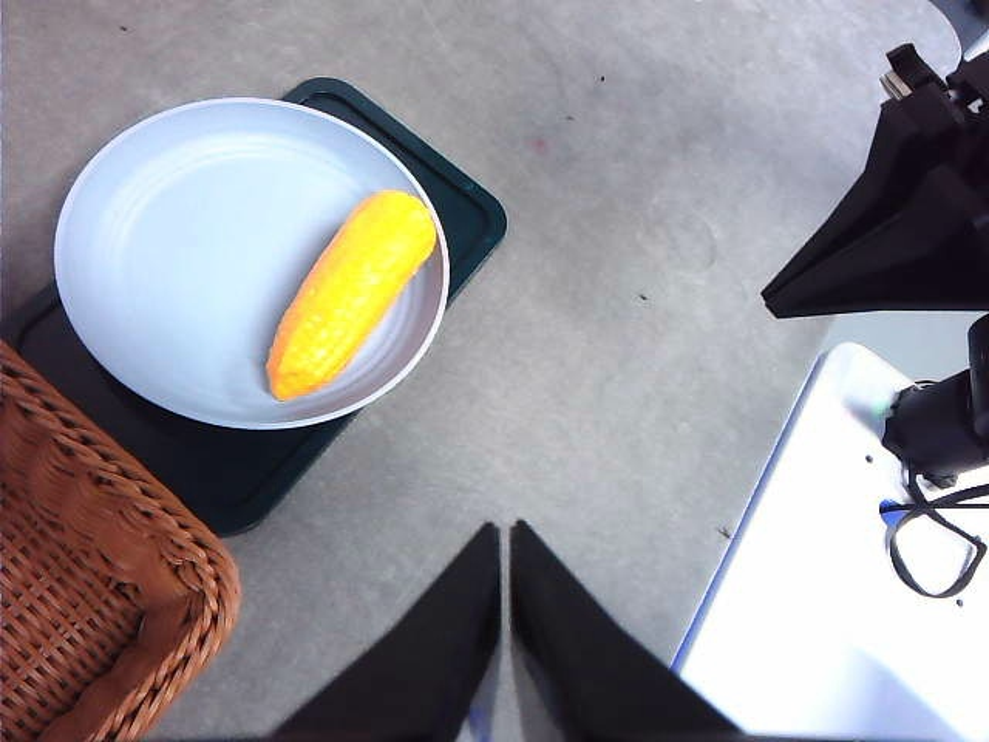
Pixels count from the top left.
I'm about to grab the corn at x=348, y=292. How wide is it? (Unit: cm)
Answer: 4.5 centimeters
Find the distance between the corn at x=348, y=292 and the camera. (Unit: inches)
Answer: 14.7 inches
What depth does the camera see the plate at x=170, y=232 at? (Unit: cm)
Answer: 40.0 centimeters
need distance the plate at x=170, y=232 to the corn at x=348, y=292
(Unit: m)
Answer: 0.115 meters
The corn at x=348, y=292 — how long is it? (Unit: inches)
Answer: 5.5 inches
